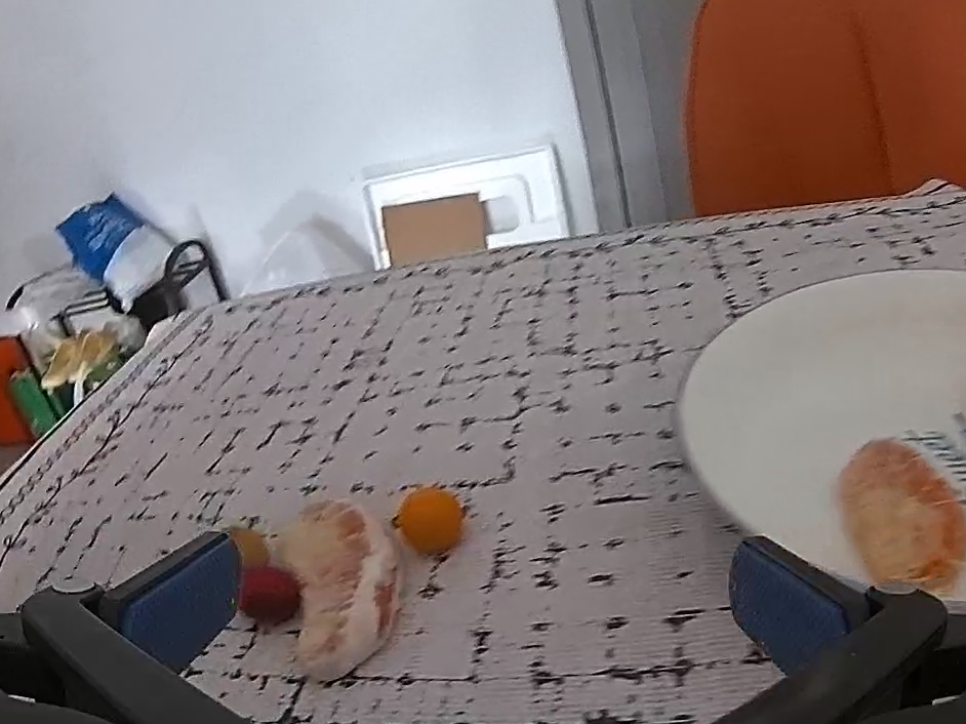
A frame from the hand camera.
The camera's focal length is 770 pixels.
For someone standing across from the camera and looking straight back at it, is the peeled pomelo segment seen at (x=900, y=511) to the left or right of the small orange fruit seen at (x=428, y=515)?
left
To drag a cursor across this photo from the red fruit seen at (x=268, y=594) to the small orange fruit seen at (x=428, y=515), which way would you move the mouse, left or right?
right
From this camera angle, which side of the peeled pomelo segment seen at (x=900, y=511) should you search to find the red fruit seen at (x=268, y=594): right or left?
left
